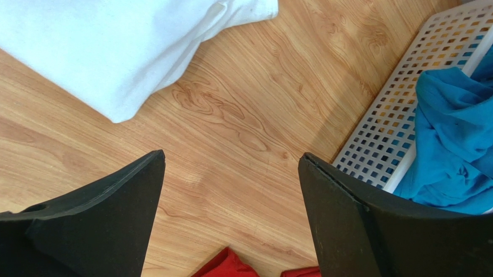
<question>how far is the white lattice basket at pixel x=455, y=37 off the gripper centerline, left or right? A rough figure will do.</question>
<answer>Approximately 25 cm right.</answer>
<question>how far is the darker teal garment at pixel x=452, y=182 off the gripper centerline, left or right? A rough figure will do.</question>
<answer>Approximately 22 cm right.</answer>
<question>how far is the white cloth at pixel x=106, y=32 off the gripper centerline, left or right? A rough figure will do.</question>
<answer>Approximately 8 cm left.</answer>
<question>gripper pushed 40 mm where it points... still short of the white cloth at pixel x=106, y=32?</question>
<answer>Yes</answer>
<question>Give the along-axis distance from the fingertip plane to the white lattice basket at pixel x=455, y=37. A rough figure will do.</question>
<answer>Approximately 19 cm.</answer>
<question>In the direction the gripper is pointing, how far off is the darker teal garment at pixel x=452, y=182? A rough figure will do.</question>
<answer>Something like 5 cm.</answer>
